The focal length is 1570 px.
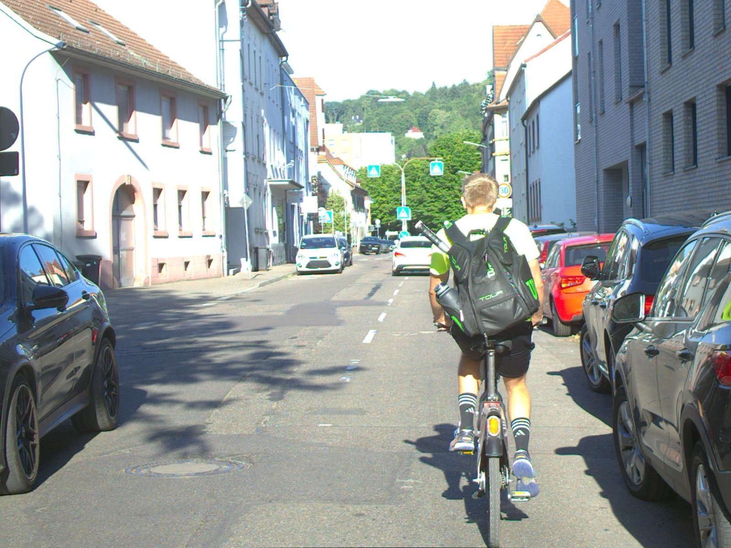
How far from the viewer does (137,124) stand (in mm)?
48548

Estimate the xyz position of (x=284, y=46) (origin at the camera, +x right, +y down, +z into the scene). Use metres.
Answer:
(-4.07, -11.33, 78.52)

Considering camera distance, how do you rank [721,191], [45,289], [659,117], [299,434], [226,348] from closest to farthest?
[45,289]
[299,434]
[226,348]
[721,191]
[659,117]

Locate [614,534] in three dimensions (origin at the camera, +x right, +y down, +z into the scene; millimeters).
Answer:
(1319, 1374, 8292)

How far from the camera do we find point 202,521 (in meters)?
8.48

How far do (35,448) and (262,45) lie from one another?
6070 centimetres

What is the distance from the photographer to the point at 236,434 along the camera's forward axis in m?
12.2

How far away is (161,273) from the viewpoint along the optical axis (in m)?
49.7

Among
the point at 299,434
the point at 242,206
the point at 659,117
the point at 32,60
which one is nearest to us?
the point at 299,434

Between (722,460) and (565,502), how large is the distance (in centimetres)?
305

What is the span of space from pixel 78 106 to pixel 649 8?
16060mm

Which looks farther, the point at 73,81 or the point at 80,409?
the point at 73,81

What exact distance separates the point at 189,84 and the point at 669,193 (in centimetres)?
2355

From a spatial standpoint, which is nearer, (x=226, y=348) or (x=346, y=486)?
(x=346, y=486)

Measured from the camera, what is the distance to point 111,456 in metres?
11.2

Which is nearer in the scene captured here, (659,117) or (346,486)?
(346,486)

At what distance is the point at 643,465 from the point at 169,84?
4307 centimetres

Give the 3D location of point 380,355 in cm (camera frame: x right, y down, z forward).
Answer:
(19, 99, 1909)

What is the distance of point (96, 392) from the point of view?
1197cm

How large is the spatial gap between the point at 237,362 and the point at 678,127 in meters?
16.3

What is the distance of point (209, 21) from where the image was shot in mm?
57629

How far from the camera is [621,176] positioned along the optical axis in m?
43.1

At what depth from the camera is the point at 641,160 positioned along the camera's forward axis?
1539 inches
